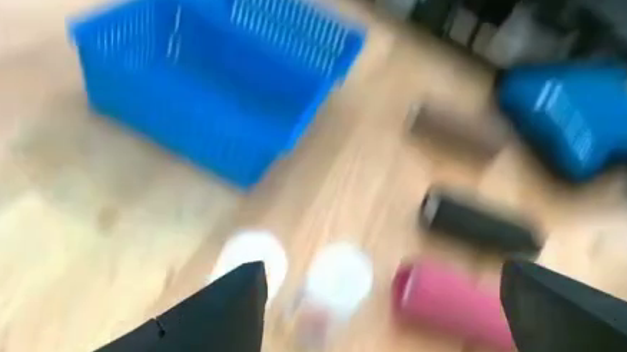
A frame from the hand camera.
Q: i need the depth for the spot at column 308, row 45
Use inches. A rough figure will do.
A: Roughly 18 in from the viewpoint.
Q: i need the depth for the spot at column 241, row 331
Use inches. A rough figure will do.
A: Roughly 3 in from the viewpoint.
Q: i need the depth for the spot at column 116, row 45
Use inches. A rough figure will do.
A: Roughly 13 in from the viewpoint.
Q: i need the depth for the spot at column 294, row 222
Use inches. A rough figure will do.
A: Roughly 13 in from the viewpoint.
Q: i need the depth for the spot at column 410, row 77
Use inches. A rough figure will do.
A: Roughly 22 in from the viewpoint.
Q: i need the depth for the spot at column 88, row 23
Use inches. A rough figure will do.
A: Roughly 12 in from the viewpoint.
